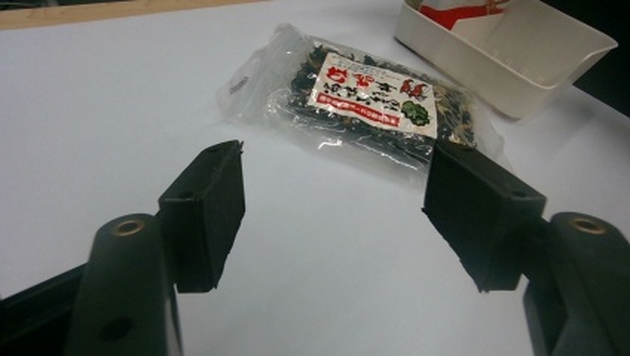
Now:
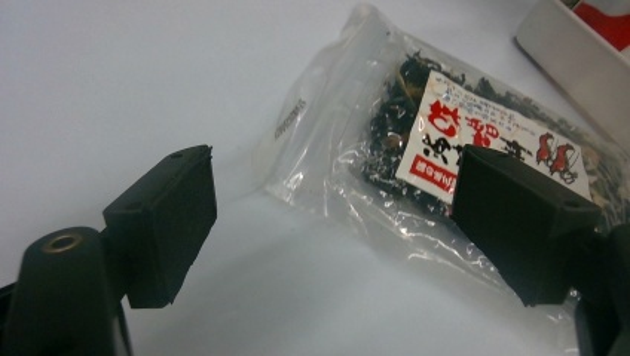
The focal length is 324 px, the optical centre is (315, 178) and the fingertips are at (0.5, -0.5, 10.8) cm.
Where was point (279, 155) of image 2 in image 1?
[234, 102]
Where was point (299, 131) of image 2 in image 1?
[246, 91]
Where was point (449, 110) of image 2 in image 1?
[341, 70]
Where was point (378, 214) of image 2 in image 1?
[300, 125]
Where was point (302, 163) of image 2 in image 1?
[250, 105]
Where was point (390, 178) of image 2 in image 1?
[304, 107]
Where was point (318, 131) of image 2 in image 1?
[258, 89]
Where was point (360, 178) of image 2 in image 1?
[286, 108]
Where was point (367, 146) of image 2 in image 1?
[289, 92]
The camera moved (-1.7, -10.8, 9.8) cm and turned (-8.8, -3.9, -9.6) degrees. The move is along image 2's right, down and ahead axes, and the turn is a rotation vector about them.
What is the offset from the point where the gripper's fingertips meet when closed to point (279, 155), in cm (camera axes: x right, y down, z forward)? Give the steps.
Match in image 1: (234, 102)
Lens distortion: small
Corrected for the turn = (234, 102) rotated by (8.8, 3.9, 9.6) degrees = (272, 37)
Disparity in y = 37 - 155 = -118 px
Pixels from centre = 37 - 178 = -141 px
Depth = (focal length · move down - pixels from centre · move ahead) / disparity = (324 · (-10.8) - (-141) · 9.8) / (-118) = (-3499.2 - (-1381.8)) / (-118) = -2117.4 / (-118) = 17.9 cm
Right of the camera = (x - centre x) · depth / focal length = (279 - 315) · 17.9 / 324 = -2.0 cm
Down from the camera = (y - centre y) · depth / focal length = (155 - 178) · 17.9 / 324 = -1.3 cm
From the fingertips = (right, down, depth) - fingertips = (-2.0, -1.3, 17.9) - (0.5, -0.5, 10.8) = (-2.5, -0.8, 7.1) cm
Would closing now pinch that exact spot? no
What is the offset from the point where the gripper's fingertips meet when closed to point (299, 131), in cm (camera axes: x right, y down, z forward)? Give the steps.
Match in image 1: (246, 91)
Lens distortion: small
Corrected for the turn = (246, 91) rotated by (8.8, 3.9, 9.6) degrees = (286, 27)
Disparity in y = 27 - 131 = -104 px
Pixels from centre = 27 - 178 = -151 px
Depth = (focal length · move down - pixels from centre · move ahead) / disparity = (324 · (-10.8) - (-151) · 9.8) / (-104) = (-3499.2 - (-1479.8)) / (-104) = -2019.4 / (-104) = 19.4 cm
Right of the camera = (x - centre x) · depth / focal length = (299 - 315) · 19.4 / 324 = -1.0 cm
Down from the camera = (y - centre y) · depth / focal length = (131 - 178) · 19.4 / 324 = -2.8 cm
From the fingertips = (right, down, depth) - fingertips = (-1.0, -2.8, 19.4) - (0.5, -0.5, 10.8) = (-1.5, -2.3, 8.6) cm
Would closing now pinch that exact spot? no
